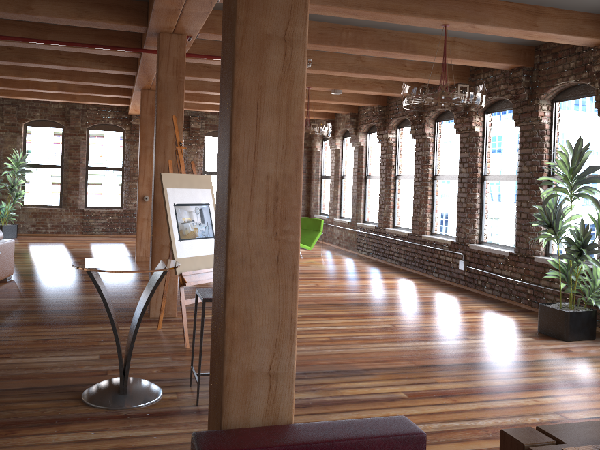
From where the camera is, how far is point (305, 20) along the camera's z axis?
2300 millimetres

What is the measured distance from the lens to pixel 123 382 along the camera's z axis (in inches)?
160

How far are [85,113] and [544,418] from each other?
13.3m

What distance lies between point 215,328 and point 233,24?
120cm

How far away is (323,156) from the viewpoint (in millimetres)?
16133

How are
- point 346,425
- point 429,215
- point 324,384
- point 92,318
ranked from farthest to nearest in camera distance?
point 429,215 → point 92,318 → point 324,384 → point 346,425

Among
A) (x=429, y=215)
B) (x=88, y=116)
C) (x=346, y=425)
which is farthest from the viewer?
(x=88, y=116)

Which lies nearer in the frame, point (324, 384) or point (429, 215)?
point (324, 384)

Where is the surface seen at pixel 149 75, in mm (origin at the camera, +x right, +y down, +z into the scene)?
(-2301, -2288, 9078)

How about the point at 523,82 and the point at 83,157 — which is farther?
the point at 83,157

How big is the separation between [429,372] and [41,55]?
7.10 meters

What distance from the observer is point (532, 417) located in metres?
4.17

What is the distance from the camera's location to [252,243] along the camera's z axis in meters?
2.31

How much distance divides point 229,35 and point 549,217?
4.97 meters

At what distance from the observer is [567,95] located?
7462 mm

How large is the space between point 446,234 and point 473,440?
670 centimetres

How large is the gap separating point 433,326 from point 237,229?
4.86 m

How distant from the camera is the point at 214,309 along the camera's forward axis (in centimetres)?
251

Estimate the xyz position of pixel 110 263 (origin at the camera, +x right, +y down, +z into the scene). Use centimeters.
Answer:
(-129, 26, 413)

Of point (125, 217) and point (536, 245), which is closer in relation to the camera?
point (536, 245)

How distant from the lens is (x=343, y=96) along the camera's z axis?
1167cm

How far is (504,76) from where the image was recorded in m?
8.33

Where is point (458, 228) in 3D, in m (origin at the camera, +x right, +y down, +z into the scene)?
(2.48, 0.04, 9.53)
